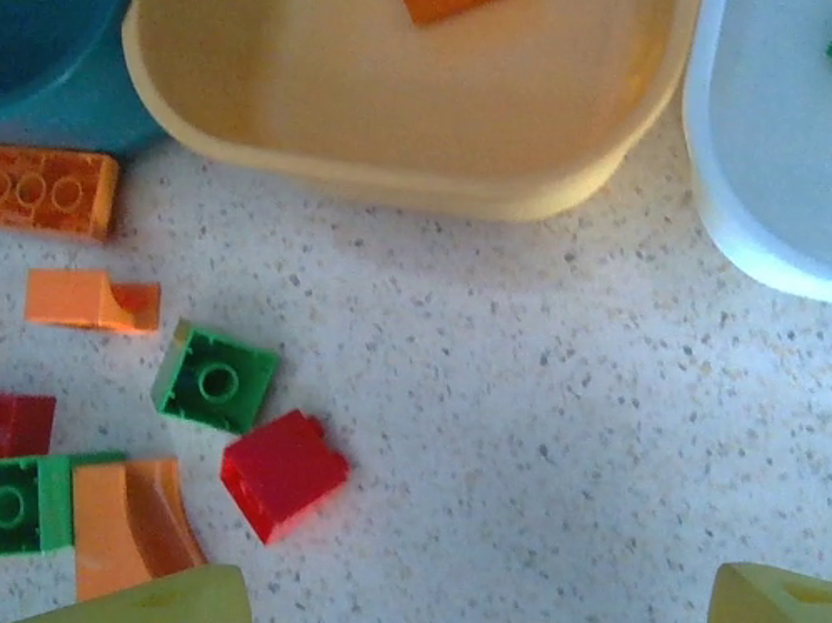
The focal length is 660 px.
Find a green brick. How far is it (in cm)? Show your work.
Position in the image: (215, 380)
Endpoints: (163, 362), (263, 400)
Apparent size = sqrt((263 - 163)**2 + (400 - 362)**2) = 107 px
Physical size ~ 3.6 cm
Depth = focal length * physical size / apparent size = 660 * 3.6 / 107 = 22.2 cm
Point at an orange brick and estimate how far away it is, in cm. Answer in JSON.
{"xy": [10, 189], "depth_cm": 24.8}
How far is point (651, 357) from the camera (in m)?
0.220
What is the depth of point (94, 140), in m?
0.234
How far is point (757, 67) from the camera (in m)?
0.217
